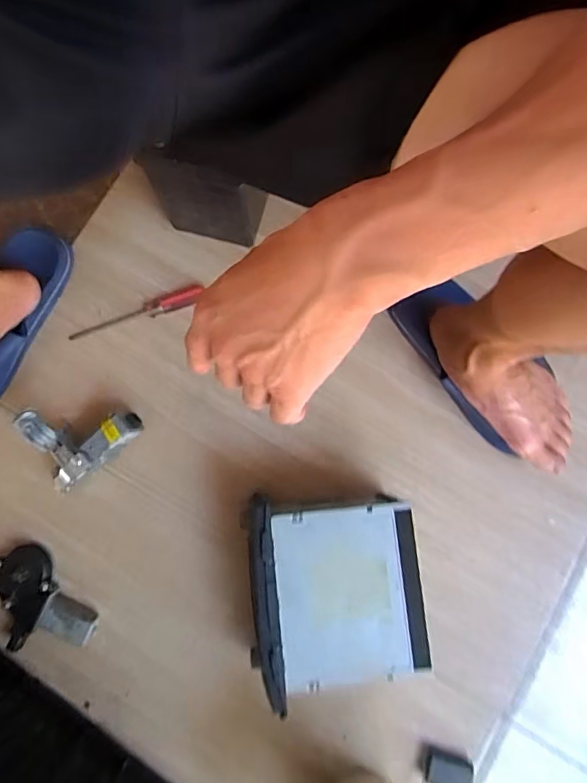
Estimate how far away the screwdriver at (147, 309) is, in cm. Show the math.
Edges: (69, 335), (203, 290)
True size across the view ≈ 19.6 cm
Apparent size = √((203 − 69)² + (335 − 290)²) = 141 px
Focal length ≈ 510 px
Distance = focal length × true size / apparent size = 510 × 19.6 / 141 = 70.9 cm
